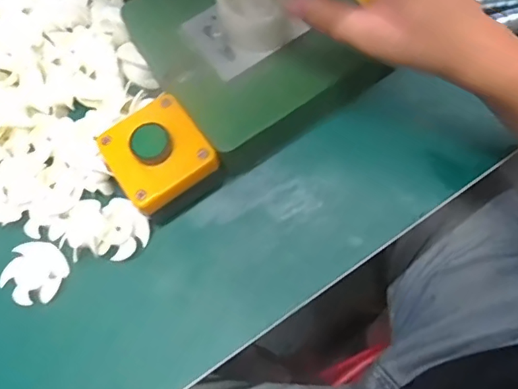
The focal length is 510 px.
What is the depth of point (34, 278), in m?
0.370
